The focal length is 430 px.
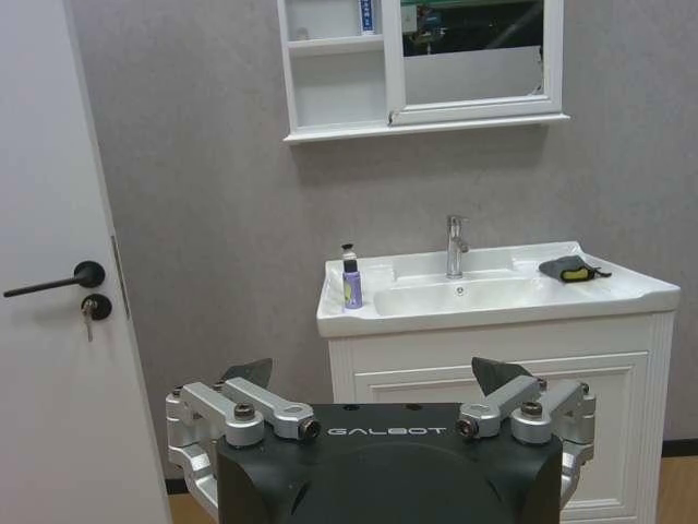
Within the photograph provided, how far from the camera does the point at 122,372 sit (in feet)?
2.79

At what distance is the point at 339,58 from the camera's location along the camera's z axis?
4.081 feet

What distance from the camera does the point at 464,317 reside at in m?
0.92

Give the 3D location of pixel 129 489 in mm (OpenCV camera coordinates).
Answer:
(-471, 473, 901)

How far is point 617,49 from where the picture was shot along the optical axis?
124.7 cm

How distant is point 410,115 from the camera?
3.843 ft

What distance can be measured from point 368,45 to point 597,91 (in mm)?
701

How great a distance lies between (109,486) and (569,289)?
1.18 meters

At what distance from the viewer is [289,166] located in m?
1.31

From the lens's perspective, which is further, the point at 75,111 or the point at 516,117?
the point at 516,117

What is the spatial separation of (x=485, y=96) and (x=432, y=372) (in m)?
0.78

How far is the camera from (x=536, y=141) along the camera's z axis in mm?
1302

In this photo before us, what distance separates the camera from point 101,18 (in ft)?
3.99

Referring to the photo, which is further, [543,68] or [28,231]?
[543,68]

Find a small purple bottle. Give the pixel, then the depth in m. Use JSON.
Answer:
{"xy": [351, 286], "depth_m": 1.076}

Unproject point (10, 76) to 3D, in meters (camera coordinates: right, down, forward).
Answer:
(-0.586, -0.327, 0.731)

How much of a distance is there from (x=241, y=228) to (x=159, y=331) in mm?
452

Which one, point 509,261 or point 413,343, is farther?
point 509,261
